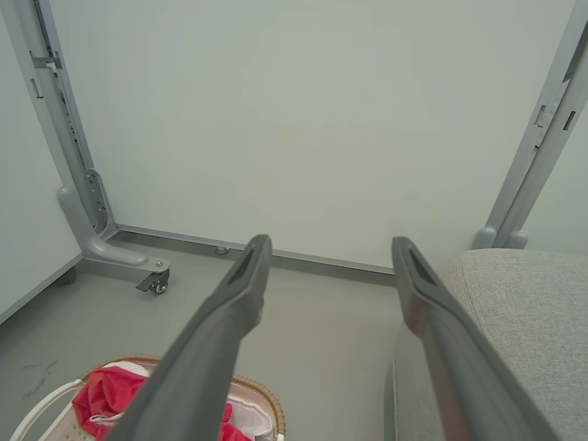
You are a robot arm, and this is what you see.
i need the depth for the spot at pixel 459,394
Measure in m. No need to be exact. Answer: around 0.06 metres
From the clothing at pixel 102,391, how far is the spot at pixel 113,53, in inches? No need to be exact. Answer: around 24 inches
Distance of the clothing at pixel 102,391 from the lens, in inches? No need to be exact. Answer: around 15 inches
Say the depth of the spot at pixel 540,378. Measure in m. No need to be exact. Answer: around 0.23 metres
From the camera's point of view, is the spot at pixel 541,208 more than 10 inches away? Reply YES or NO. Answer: YES
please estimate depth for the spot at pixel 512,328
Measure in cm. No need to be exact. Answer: around 27 centimetres
